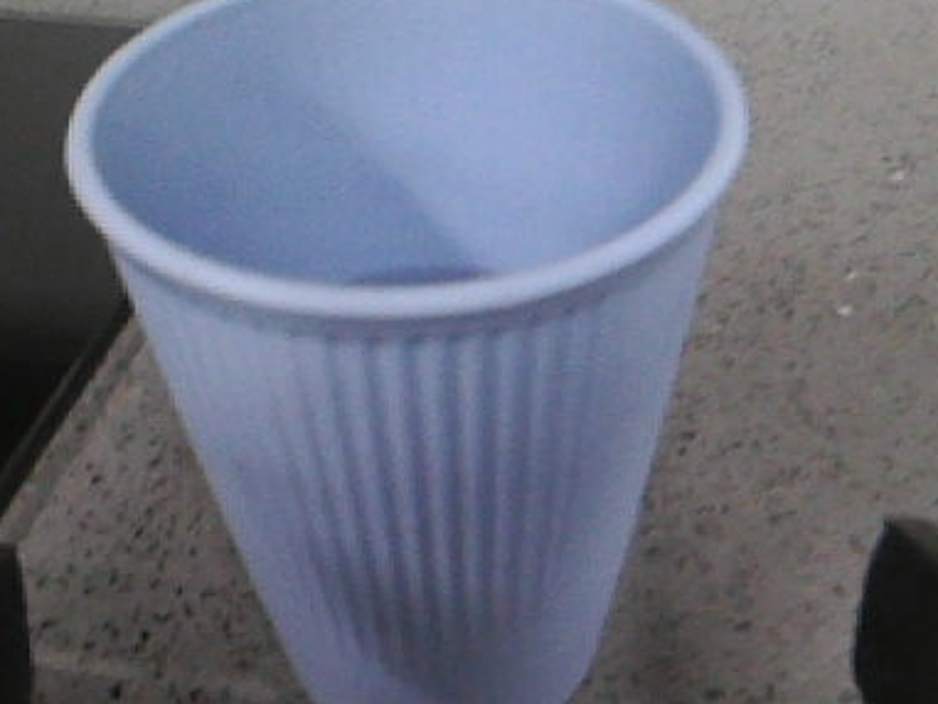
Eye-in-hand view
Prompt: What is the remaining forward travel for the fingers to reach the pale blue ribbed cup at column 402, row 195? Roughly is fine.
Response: Roughly 9 centimetres ahead of the tips.

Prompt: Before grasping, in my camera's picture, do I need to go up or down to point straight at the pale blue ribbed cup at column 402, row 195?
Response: Go up to aim at the pale blue ribbed cup at column 402, row 195.

